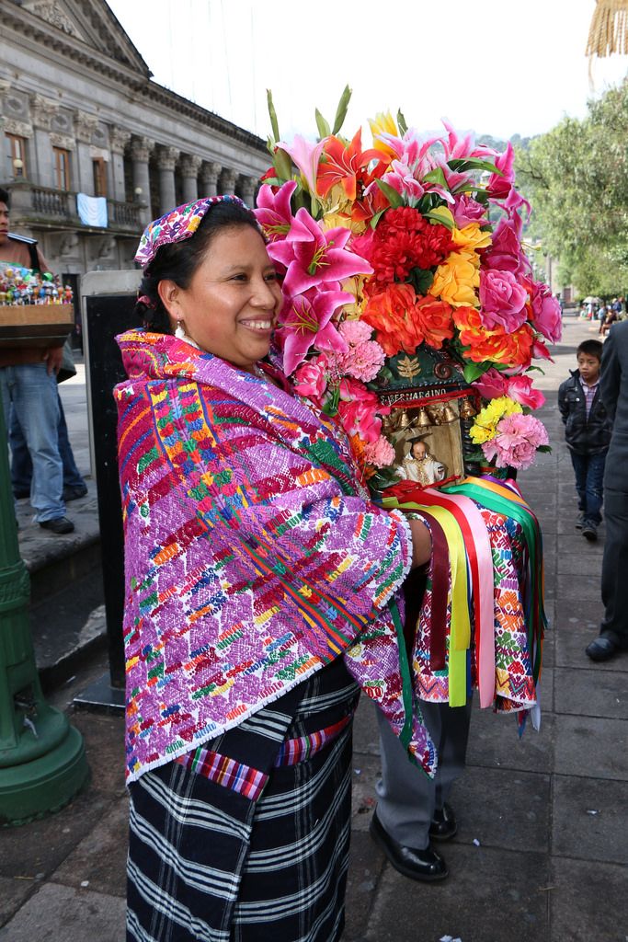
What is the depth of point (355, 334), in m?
1.692
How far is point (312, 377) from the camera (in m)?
1.698
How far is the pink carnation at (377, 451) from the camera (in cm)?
173.2
